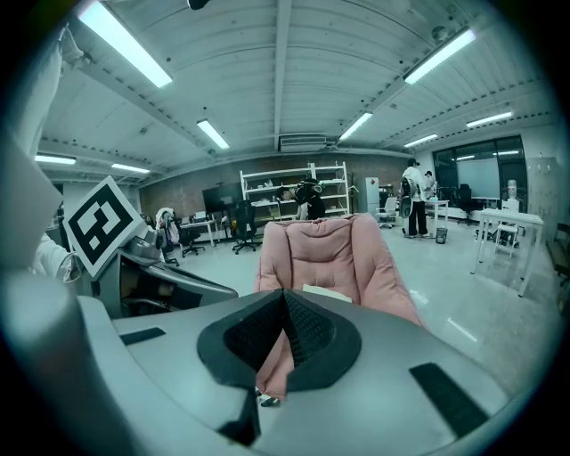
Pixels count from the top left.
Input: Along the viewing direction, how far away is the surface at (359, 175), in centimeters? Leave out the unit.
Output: 393.6
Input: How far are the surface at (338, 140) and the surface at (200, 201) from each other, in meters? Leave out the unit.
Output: 4.653
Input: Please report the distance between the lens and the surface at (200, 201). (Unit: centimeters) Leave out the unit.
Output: 390.4
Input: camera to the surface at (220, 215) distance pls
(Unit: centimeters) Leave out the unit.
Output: 382.4
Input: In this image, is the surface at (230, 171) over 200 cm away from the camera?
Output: Yes
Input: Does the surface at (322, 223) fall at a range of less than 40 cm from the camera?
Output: No
